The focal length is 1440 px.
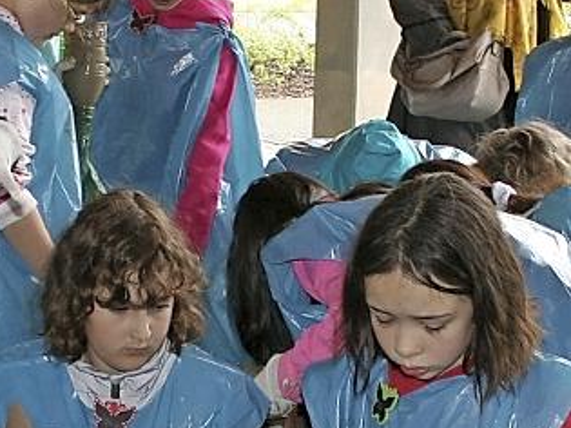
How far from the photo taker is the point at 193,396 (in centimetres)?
251

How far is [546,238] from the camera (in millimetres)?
2717

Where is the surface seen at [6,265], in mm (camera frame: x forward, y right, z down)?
(3122, -610, 114)

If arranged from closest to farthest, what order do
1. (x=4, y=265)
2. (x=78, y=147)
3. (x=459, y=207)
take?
(x=459, y=207)
(x=4, y=265)
(x=78, y=147)

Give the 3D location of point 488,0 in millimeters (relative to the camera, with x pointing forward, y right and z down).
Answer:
(4233, 578, -613)

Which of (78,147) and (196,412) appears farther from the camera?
(78,147)

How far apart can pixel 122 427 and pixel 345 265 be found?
0.48 meters

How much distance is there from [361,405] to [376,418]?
0.03 meters

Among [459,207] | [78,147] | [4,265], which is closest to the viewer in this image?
[459,207]

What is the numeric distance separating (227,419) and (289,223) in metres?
0.59

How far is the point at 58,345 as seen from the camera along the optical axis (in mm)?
2490

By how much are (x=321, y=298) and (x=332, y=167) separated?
0.89 m

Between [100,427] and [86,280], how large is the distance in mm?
256

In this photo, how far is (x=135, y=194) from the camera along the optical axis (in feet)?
8.84

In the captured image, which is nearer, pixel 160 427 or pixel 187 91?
pixel 160 427

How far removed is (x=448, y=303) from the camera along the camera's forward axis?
217 centimetres

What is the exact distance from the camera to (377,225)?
222 cm

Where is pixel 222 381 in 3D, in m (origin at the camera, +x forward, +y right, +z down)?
(2.53, -0.11, 0.29)

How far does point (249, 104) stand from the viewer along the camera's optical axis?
167 inches

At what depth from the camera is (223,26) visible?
4.18m

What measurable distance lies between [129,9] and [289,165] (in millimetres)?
792

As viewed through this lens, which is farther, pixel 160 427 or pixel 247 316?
pixel 247 316

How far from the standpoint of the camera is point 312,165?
3794mm
